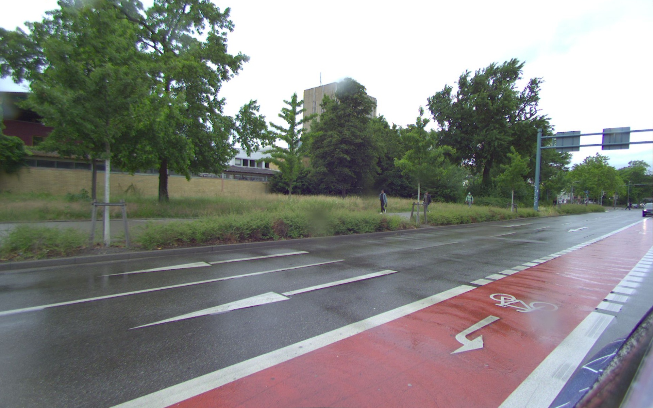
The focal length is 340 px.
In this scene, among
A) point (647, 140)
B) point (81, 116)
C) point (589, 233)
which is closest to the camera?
point (81, 116)

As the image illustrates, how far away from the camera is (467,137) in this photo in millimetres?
43245

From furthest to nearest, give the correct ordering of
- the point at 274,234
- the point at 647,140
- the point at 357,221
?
the point at 647,140
the point at 357,221
the point at 274,234

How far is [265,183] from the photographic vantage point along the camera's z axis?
3558cm

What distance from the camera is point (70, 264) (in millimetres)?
6999

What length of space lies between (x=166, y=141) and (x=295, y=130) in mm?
11843

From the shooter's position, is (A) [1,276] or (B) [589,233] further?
(B) [589,233]

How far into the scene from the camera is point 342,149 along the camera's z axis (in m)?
28.4

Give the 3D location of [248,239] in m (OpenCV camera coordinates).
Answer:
(-2.28, 1.16, 10.44)

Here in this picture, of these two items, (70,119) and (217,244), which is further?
(217,244)

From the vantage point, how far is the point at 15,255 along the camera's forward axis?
718 centimetres

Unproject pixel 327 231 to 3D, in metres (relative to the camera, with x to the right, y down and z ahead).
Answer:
(0.17, 1.12, 12.44)

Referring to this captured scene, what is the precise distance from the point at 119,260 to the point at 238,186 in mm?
26339

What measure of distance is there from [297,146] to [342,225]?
13.3 meters

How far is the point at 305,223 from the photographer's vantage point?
11.8 meters

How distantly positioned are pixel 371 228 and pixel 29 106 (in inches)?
438

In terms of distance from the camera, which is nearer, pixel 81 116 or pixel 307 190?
pixel 81 116

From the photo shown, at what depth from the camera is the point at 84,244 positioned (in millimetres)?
7512

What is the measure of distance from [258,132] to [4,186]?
52.6ft

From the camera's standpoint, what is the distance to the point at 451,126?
45385mm

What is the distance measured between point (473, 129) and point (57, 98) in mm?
44142

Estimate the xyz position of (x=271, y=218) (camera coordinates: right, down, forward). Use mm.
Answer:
(-1705, 588, 11417)

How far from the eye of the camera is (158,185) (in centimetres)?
2033
